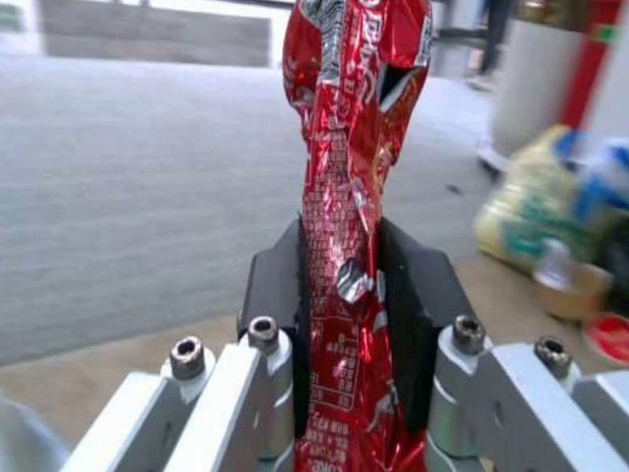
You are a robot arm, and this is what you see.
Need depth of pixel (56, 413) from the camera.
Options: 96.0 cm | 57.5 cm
57.5 cm

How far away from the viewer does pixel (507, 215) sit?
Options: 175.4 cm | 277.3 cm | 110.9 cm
110.9 cm

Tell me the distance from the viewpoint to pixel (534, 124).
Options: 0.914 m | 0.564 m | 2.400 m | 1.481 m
1.481 m

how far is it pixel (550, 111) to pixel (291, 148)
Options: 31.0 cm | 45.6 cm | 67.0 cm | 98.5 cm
98.5 cm

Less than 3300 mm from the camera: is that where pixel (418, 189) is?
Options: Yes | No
Yes

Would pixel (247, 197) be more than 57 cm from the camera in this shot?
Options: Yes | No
Yes

